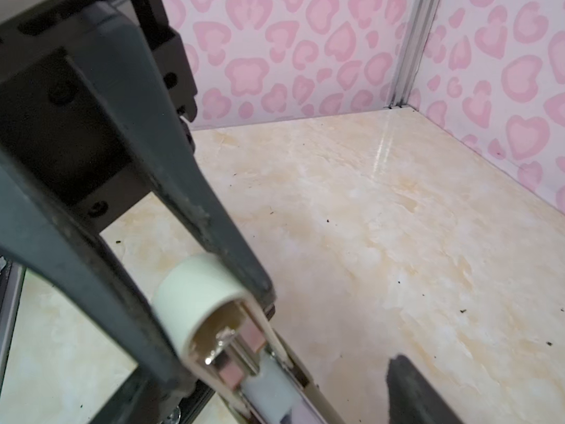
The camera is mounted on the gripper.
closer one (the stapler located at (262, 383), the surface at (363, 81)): The stapler located at (262, 383)
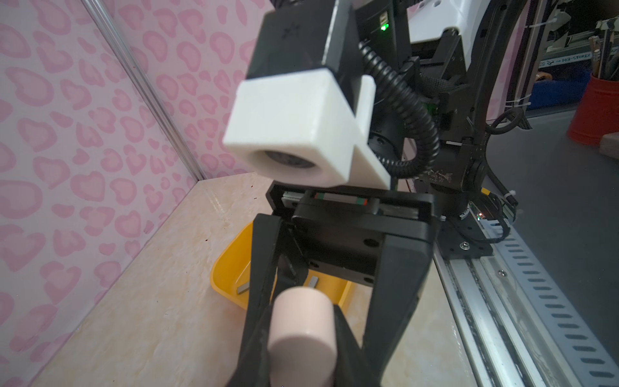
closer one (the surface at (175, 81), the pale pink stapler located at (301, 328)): The pale pink stapler located at (301, 328)
